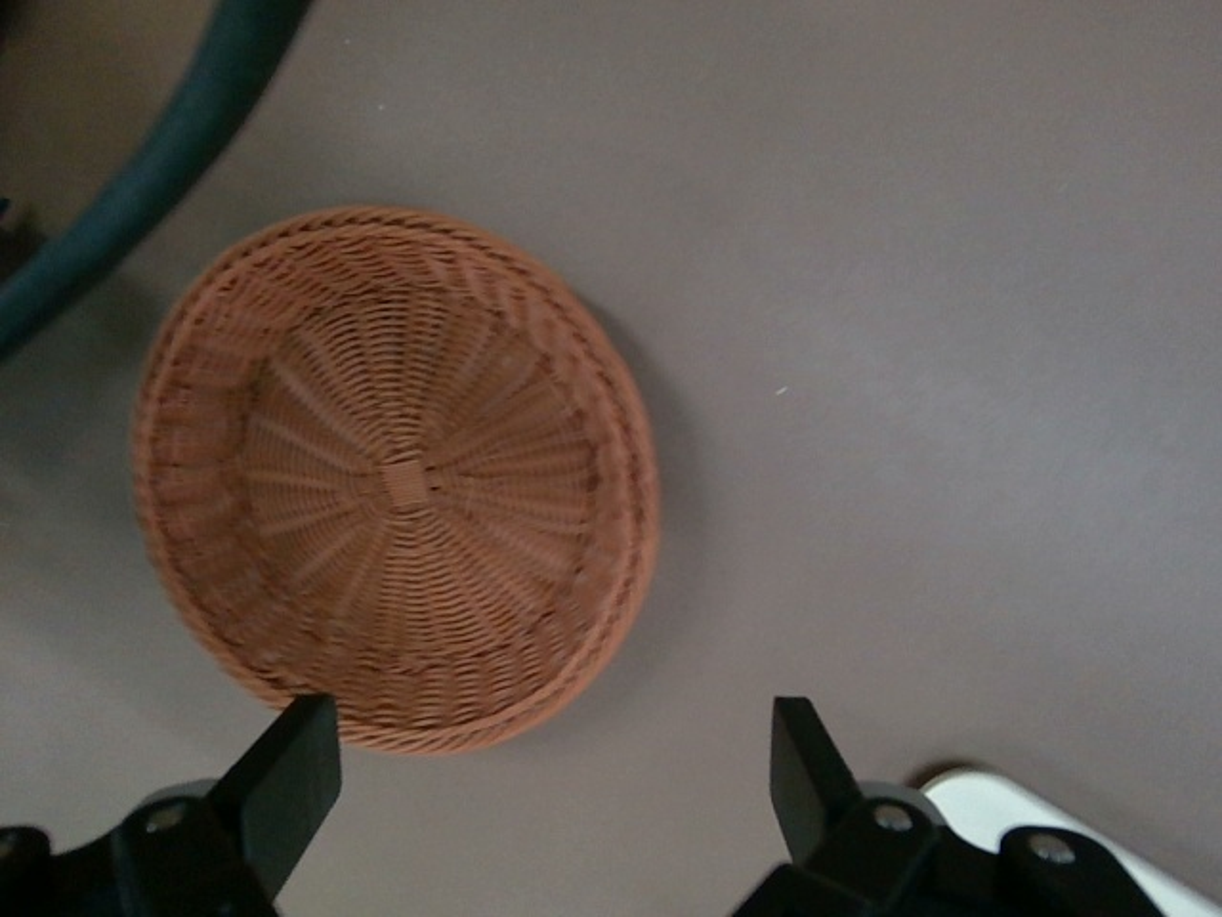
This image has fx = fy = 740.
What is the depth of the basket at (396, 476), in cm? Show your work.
Physical size ~ 28.8 cm
Opposite edges: (396, 209), (396, 751)
Size in the image = 751 - 209 = 542 px
Depth = focal length * physical size / size in the image = 740 * 28.8 / 542 = 39.3 cm
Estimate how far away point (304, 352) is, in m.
0.421
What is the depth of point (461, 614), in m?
0.434
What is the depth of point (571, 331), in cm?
35.2
